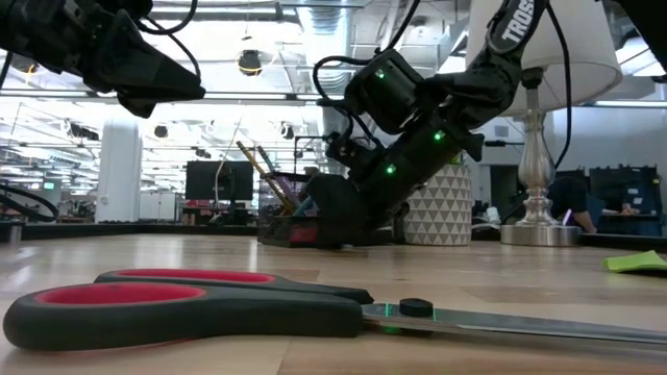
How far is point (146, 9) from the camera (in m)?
0.353
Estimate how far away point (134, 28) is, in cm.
29.4
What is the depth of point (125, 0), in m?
0.325
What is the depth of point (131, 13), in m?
0.341
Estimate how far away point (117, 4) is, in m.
0.320
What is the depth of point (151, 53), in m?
0.303
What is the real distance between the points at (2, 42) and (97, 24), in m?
0.100
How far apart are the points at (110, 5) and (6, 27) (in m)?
0.083
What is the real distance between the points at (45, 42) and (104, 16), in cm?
5.5
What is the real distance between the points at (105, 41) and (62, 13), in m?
0.043
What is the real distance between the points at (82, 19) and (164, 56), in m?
0.061
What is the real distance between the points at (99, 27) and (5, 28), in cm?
8.9
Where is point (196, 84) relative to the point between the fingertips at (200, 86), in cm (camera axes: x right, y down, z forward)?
0.2, 0.2, -1.5
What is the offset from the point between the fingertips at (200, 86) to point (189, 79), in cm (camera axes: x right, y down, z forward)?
-0.4, -0.2, -1.7
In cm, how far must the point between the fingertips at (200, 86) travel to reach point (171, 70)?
3.0
